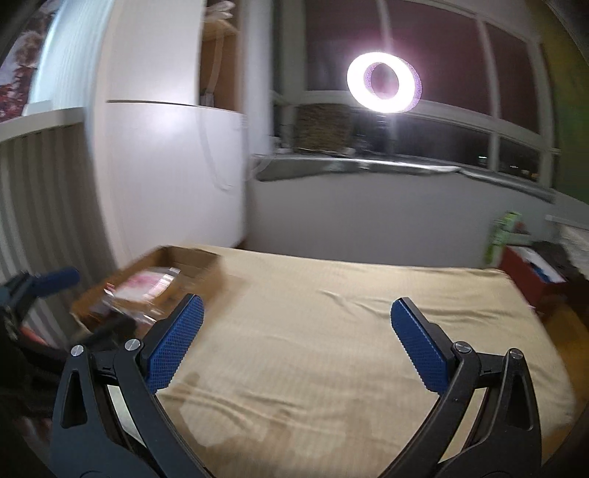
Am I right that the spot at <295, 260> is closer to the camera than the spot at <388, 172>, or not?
yes
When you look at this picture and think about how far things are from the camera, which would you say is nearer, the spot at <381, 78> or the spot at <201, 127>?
the spot at <201, 127>
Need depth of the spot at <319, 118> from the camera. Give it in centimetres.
137.6 centimetres
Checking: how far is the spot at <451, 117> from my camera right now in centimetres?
117.6 centimetres
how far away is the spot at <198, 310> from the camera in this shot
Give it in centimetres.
9.9 centimetres
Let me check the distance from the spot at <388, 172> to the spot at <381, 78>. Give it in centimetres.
41.2 centimetres
